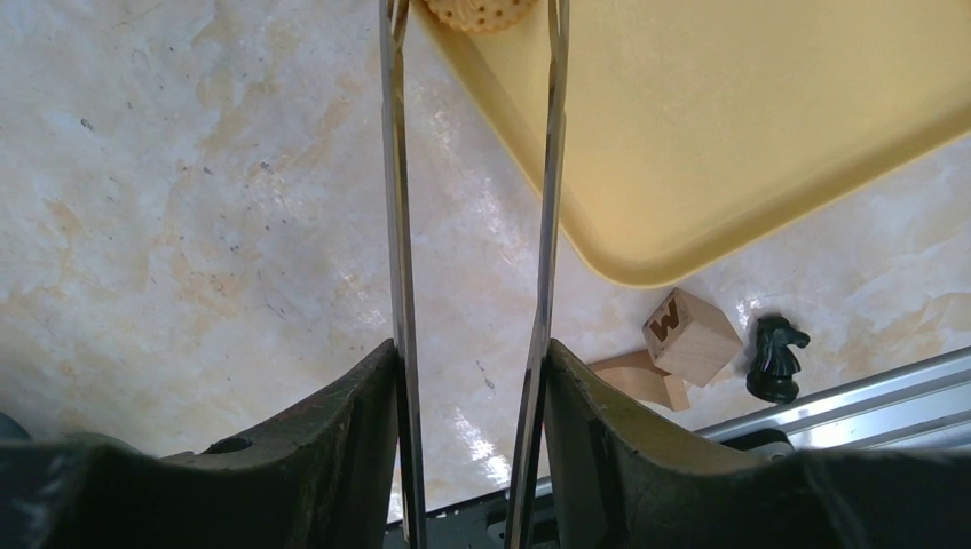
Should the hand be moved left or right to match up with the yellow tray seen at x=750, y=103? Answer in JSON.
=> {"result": "right"}
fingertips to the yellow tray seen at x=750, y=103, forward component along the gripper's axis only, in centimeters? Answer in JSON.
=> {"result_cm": 10.2}
